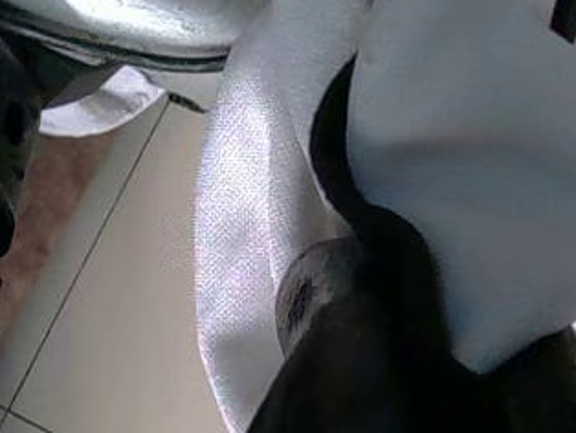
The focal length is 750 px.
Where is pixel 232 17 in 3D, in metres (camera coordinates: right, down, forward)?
(-0.017, -0.062, 0.241)

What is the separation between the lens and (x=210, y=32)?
24.2 centimetres

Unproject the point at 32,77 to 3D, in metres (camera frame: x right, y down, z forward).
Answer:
(-0.081, -0.044, 0.255)

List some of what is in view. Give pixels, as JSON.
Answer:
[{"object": "white garment", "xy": [501, 136]}]

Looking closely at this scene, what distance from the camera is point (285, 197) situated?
0.107m

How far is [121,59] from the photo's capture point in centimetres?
24.7

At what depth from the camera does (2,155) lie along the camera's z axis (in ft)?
0.770

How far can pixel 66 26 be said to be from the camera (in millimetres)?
240

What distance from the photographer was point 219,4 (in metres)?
0.239

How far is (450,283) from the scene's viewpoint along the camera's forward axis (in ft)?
0.205

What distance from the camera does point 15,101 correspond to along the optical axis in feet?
0.792
